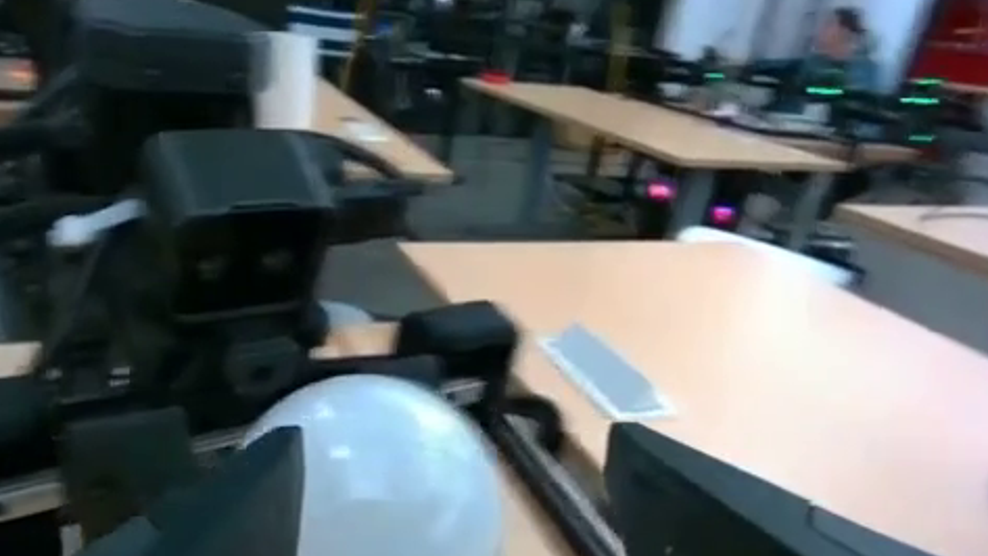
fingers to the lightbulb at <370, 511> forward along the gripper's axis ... 14 millimeters.
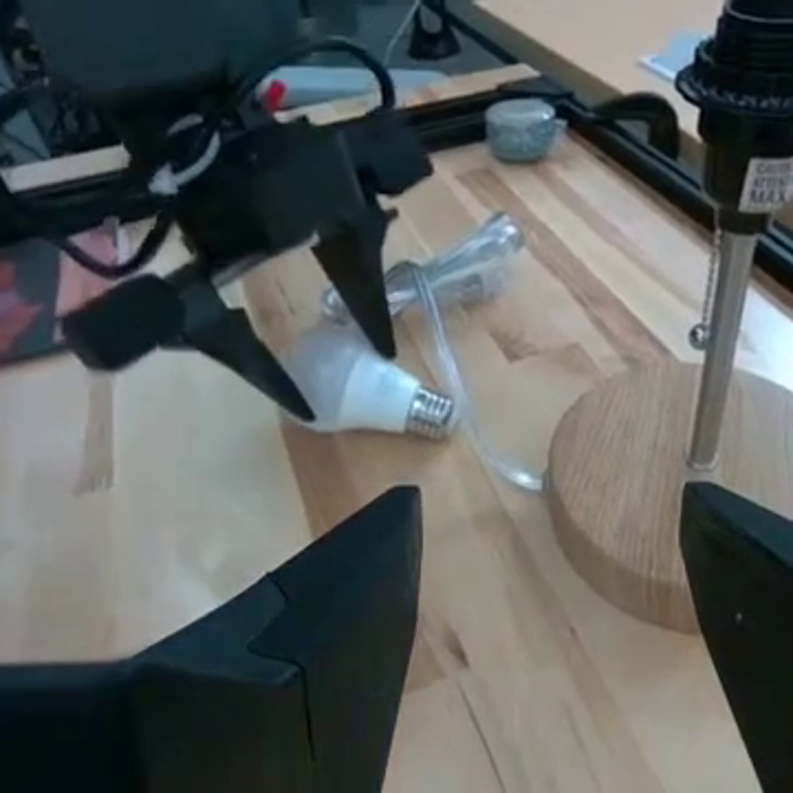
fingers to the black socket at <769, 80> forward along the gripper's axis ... 116 millimeters.
